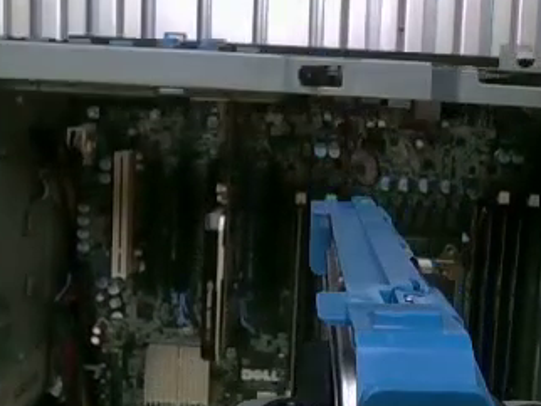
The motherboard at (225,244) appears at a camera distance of 0.418 m.
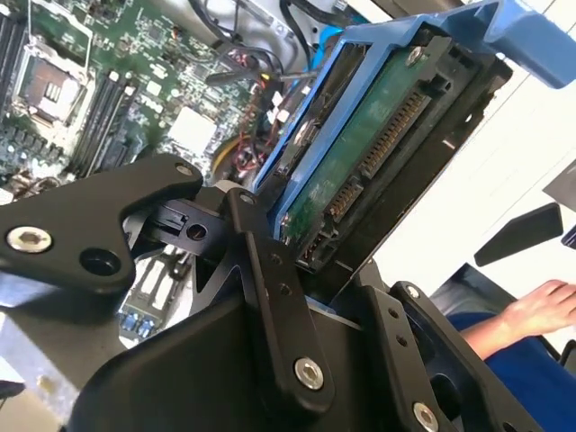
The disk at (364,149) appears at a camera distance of 0.102 m.
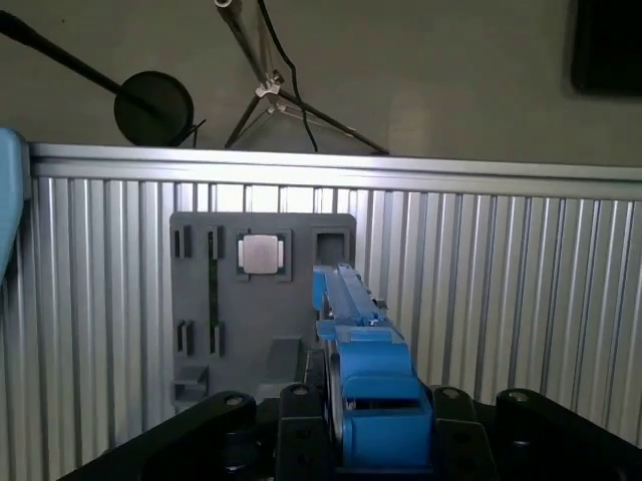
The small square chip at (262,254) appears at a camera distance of 0.431 m.
